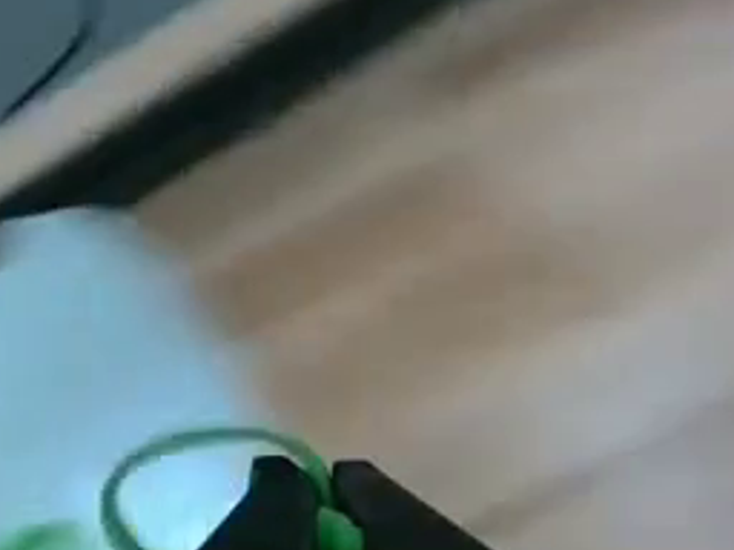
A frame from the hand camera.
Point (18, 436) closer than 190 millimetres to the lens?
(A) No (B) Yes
(A)
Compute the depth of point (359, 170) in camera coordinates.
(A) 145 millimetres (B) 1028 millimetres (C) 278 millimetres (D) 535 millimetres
(C)
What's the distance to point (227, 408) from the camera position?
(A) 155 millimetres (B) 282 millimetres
(B)
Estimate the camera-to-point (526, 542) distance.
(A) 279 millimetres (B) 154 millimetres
(A)
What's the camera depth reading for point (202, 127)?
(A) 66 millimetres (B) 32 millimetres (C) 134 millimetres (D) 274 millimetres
(D)
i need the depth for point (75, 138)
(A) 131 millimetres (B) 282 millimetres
(B)
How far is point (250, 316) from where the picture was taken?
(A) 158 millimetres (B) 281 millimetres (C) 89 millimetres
(B)
